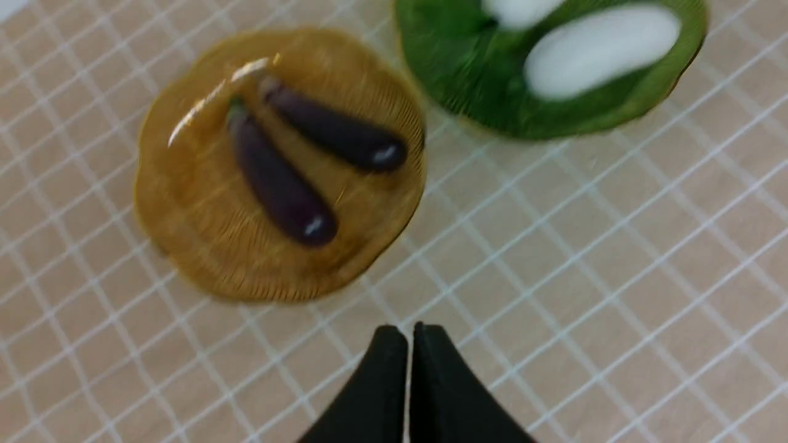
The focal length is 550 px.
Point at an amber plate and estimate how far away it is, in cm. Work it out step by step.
Location: (204, 220)
Edge pixels: (177, 267), (382, 63)
Size in the image = sqrt((382 - 177)^2 + (267 - 63)^2) = 289 px
True size ≈ 23.5 cm
Depth = focal length * true size / size in the image = 550 * 23.5 / 289 = 44.7 cm
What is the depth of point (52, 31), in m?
0.57
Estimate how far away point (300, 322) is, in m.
0.45
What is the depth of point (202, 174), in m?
0.49
